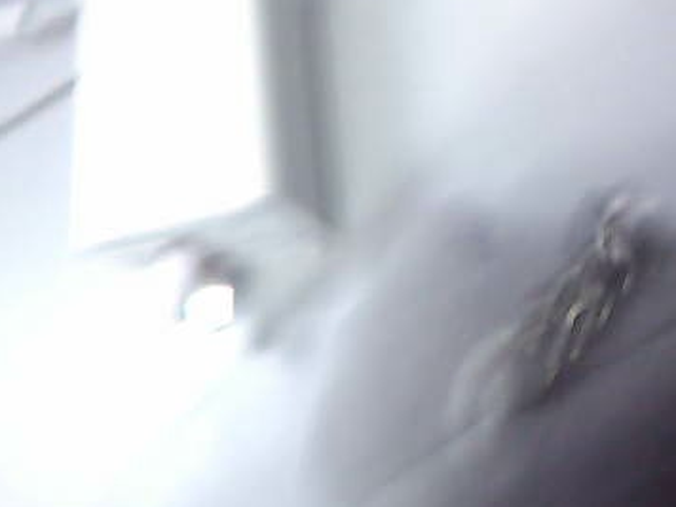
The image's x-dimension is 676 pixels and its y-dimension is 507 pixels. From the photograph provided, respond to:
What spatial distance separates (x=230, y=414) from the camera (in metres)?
0.18

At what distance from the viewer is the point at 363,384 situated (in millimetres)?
167

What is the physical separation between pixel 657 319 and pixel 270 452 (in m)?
0.08

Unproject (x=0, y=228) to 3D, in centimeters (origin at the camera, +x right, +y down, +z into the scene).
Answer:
(-8.6, -0.6, 21.7)

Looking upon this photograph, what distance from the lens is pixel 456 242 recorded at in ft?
0.55

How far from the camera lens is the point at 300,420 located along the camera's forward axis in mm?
169

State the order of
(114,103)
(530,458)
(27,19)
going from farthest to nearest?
1. (27,19)
2. (114,103)
3. (530,458)

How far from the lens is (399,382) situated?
0.16m

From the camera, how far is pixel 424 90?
0.18 metres

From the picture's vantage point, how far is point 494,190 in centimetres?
16.8

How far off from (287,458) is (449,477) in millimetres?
32

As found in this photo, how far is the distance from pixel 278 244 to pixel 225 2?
0.05 meters

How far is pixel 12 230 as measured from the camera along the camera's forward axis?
0.707 ft

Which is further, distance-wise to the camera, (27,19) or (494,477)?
(27,19)

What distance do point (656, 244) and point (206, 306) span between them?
90 mm

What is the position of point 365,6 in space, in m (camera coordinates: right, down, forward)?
(0.006, -0.055, 0.193)

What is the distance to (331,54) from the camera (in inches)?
7.57

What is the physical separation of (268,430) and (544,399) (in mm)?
54

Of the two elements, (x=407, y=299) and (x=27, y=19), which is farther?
(x=27, y=19)

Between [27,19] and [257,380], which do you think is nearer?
[257,380]

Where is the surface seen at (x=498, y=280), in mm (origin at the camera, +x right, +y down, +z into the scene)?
(30, 5, 162)

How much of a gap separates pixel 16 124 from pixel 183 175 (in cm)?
9.0

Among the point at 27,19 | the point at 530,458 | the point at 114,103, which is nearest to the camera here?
the point at 530,458
